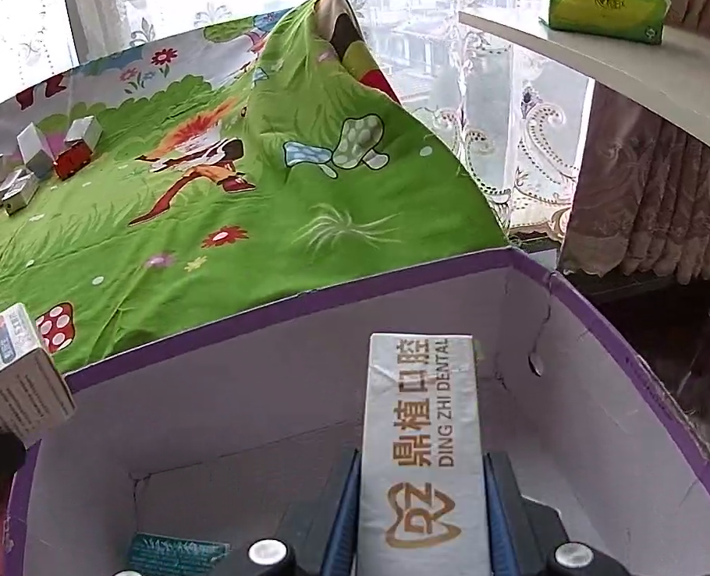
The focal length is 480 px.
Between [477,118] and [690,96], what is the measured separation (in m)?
0.587

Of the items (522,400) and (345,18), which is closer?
(522,400)

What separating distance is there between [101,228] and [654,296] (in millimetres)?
1131

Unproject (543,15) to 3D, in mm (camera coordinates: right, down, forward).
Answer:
(204, -325, 465)

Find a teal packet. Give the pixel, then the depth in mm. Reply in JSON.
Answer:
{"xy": [175, 555], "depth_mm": 238}

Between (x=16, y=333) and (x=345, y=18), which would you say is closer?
(x=16, y=333)

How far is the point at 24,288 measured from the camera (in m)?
0.352

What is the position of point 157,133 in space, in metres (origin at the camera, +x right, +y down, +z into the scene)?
(-0.271, -0.211, 0.590)

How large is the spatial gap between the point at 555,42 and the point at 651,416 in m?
0.355

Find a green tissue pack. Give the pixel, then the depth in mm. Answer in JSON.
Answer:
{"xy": [608, 1], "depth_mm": 393}

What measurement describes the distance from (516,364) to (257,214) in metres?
0.223

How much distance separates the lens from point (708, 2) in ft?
1.877

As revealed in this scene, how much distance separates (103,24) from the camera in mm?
647

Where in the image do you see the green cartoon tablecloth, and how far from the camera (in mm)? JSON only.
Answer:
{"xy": [199, 227], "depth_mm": 365}

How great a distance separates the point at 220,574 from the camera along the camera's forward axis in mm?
66

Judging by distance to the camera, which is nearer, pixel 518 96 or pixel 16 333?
pixel 16 333

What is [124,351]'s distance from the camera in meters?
0.265

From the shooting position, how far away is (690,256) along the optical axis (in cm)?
91.5

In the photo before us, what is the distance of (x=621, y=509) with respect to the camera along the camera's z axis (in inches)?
8.30

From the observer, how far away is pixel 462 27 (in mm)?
692

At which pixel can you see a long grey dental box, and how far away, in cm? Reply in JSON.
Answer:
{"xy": [423, 469], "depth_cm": 10.5}
